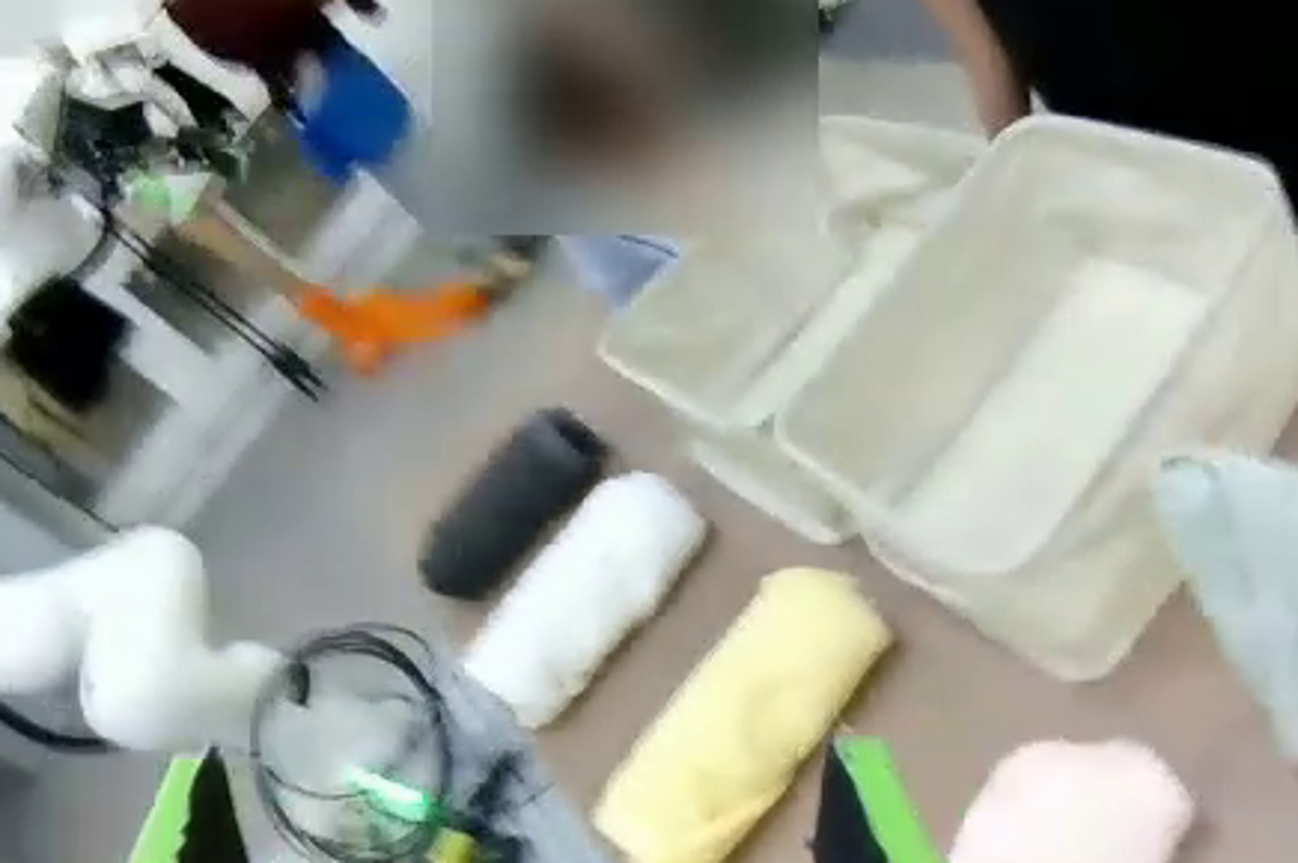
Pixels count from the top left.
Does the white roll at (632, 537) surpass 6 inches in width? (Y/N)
N.
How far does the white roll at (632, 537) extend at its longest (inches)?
8.1 inches.
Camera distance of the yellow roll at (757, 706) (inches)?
24.6 inches.
